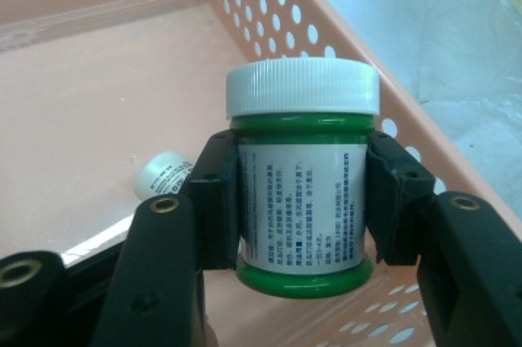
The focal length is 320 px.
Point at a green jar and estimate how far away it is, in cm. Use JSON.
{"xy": [290, 206], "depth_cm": 7.5}
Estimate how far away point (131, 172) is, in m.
0.181
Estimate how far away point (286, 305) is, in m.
0.161
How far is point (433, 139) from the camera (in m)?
0.118
